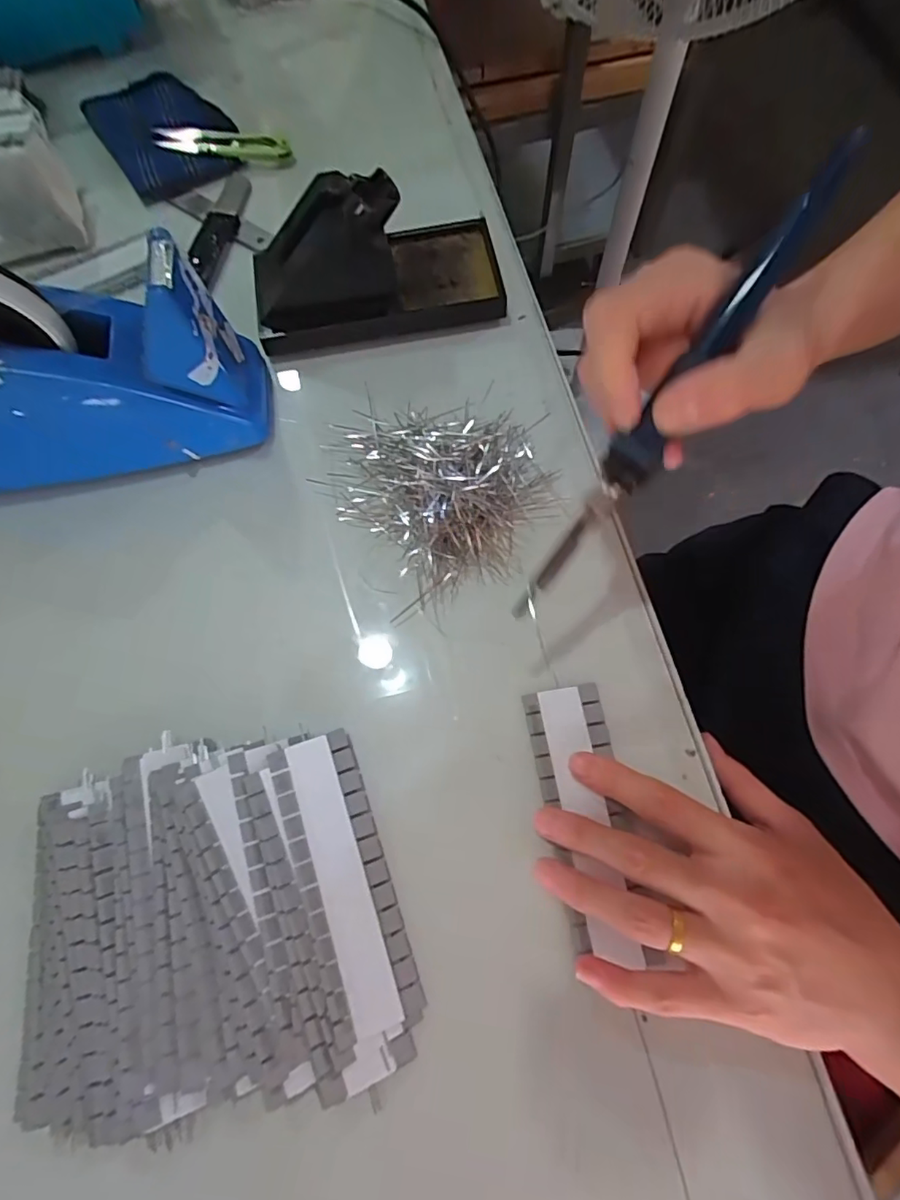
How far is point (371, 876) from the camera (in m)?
0.253
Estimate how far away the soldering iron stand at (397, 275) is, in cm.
35.1
